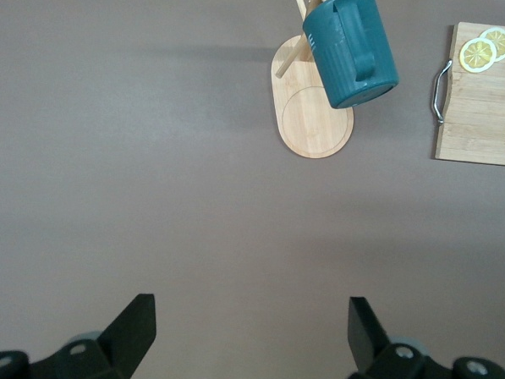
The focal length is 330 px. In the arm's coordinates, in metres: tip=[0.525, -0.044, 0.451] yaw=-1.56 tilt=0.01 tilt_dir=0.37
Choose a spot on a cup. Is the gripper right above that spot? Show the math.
Cup: pixel (344, 31)
Going straight down, the gripper lands at: (269, 205)
Offset right in the picture: about 0.081 m
Offset up in the picture: about 0.202 m
Picture right, in the arm's axes = (cos(yaw), sin(yaw)) = (cos(-1.56), sin(-1.56)) = (0.011, -1.000)
Picture up, in the arm's axes = (-sin(yaw), cos(yaw)) = (1.000, 0.011)
Move = offset right * picture right + offset up * picture up = 0.081 * (0.011, -1.000) + 0.202 * (1.000, 0.011) = (0.203, -0.079) m
Target = tip + move = (0.525, -0.044) + (0.203, -0.079) = (0.728, -0.123) m
Length of the move = sqrt(0.203^2 + (-0.079)^2) = 0.218 m
Lined up (within 0.02 m)? 0.218 >= 0.02, so no
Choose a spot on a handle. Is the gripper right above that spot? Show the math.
Handle: pixel (347, 8)
Going straight down, the gripper lands at: (269, 205)
Offset right in the picture: about 0.082 m
Offset up in the picture: about 0.221 m
Picture right, in the arm's axes = (cos(yaw), sin(yaw)) = (cos(-1.56), sin(-1.56)) = (0.011, -1.000)
Picture up, in the arm's axes = (-sin(yaw), cos(yaw)) = (1.000, 0.011)
Move = offset right * picture right + offset up * picture up = 0.082 * (0.011, -1.000) + 0.221 * (1.000, 0.011) = (0.222, -0.080) m
Target = tip + move = (0.525, -0.044) + (0.222, -0.080) = (0.747, -0.124) m
Length of the move = sqrt(0.222^2 + (-0.080)^2) = 0.236 m
Lined up (within 0.02 m)? 0.236 >= 0.02, so no
